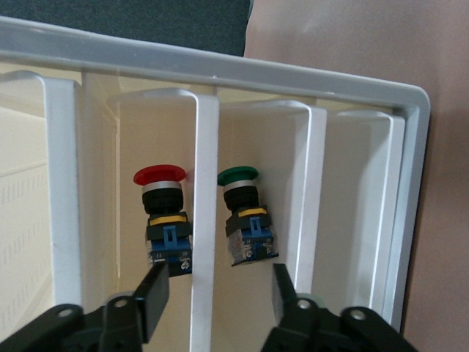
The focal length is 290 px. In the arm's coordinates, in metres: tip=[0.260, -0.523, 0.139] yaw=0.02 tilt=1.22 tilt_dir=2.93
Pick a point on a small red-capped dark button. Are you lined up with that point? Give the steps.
Small red-capped dark button: pixel (157, 172)
Going straight down, the gripper lands at: (219, 286)
Gap right in the picture ≈ -0.044 m
Gap up in the picture ≈ 0.072 m
Picture right, in the arm's axes = (cos(yaw), sin(yaw)) = (cos(0.02), sin(0.02)) = (1.000, 0.020)
Picture up, in the arm's axes = (-sin(yaw), cos(yaw)) = (-0.020, 1.000)
Move = gap right × picture right + gap up × picture up = -0.044 × (1.000, 0.020) + 0.072 × (-0.020, 1.000) = (-0.045, 0.071) m
New position = tip + move = (0.260, -0.523) + (-0.045, 0.071) = (0.215, -0.452) m
Length of the move = √((-0.045)² + 0.071²) = 0.084 m
Lined up (within 0.02 m)? 0.084 ≥ 0.02, so no
